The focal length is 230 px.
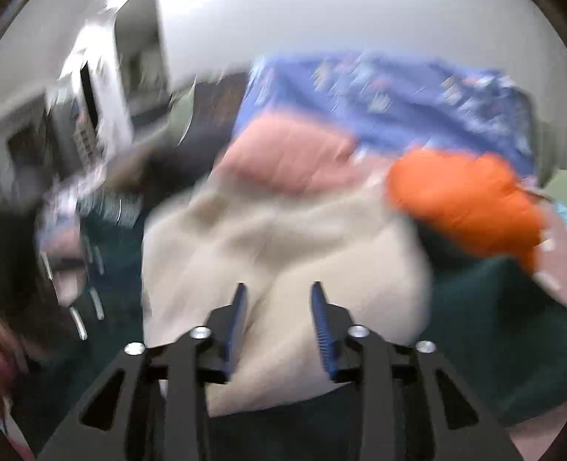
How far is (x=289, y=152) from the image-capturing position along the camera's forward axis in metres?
0.307

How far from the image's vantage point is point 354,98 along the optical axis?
835 millimetres

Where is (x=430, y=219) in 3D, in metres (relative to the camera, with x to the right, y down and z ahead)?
(0.167, -0.013, 0.220)

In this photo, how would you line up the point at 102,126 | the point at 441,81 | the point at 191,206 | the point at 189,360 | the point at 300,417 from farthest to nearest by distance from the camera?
the point at 102,126
the point at 441,81
the point at 191,206
the point at 300,417
the point at 189,360

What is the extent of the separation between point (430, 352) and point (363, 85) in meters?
1.041

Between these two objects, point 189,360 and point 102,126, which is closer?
point 189,360

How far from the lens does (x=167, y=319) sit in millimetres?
170

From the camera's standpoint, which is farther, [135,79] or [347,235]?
[135,79]

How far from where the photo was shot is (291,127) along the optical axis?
1.090 ft

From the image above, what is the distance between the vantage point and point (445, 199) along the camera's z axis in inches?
8.29

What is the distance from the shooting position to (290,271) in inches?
7.79

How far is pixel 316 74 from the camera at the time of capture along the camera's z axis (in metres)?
0.881

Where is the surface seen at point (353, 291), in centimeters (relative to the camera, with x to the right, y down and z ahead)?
(5.4, 4.7, 16.7)

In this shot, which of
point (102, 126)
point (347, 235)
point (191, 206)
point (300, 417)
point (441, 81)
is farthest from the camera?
point (102, 126)

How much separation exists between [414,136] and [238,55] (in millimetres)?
1138

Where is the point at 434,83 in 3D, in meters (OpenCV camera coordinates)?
(0.632, -0.615, 0.649)

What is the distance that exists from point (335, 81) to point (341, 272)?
993mm

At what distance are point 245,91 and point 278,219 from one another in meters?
1.132

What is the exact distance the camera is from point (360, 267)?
18.4 cm

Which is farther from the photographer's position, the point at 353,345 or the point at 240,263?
the point at 240,263

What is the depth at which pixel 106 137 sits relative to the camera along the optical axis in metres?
2.318

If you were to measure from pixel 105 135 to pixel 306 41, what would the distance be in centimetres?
300.1

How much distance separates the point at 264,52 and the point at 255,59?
3.01 inches
